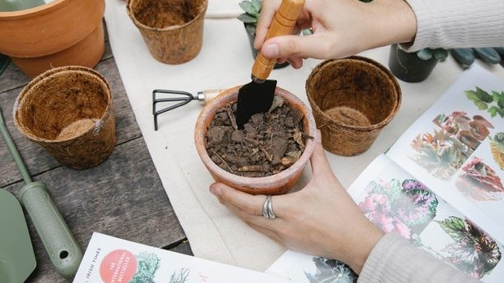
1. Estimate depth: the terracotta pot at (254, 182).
0.494 meters
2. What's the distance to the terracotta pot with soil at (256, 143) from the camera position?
0.538 meters
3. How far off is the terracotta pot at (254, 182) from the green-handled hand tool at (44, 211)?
0.223 meters
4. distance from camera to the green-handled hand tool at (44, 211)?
0.527 meters
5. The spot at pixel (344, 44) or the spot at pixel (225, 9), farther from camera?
the spot at pixel (225, 9)
